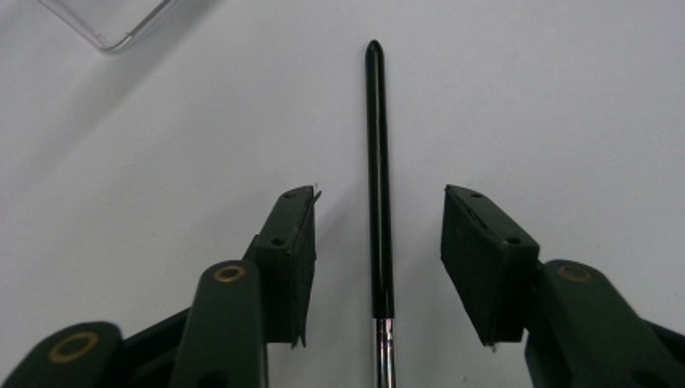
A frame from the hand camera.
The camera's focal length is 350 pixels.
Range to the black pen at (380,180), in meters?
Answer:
0.127 m
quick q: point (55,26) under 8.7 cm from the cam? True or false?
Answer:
false
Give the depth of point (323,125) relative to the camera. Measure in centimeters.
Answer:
13.4 cm
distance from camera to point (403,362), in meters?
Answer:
0.116 m
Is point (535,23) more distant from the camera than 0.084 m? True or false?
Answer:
true
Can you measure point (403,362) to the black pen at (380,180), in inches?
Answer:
2.5 in
